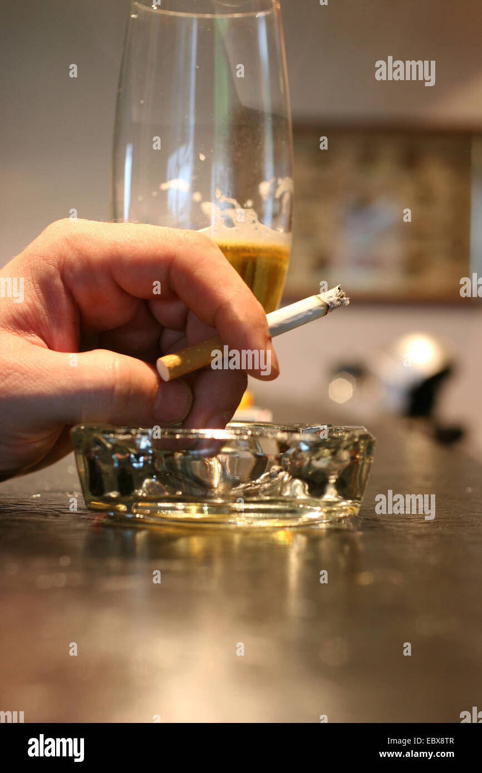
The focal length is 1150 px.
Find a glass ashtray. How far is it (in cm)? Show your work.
Position in the image: (224, 472)
Edges: (78, 470), (368, 472)
Span in the image = √((368 - 78)² + (472 - 470)²) = 290 px
True span ≈ 10.3 cm
Depth = focal length × true span / span in the image = 1150 × 10.3 / 290 = 40.8 cm
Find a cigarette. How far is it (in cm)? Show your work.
Position in the image: (274, 323)
Edges: (158, 371), (345, 295)
Span in the image = √((345 - 158)² + (371 - 295)²) = 202 px
True span ≈ 7.9 cm
Depth = focal length × true span / span in the image = 1150 × 7.9 / 202 = 45.0 cm
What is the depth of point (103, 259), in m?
0.47
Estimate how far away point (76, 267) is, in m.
0.47
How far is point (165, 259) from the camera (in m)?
0.47
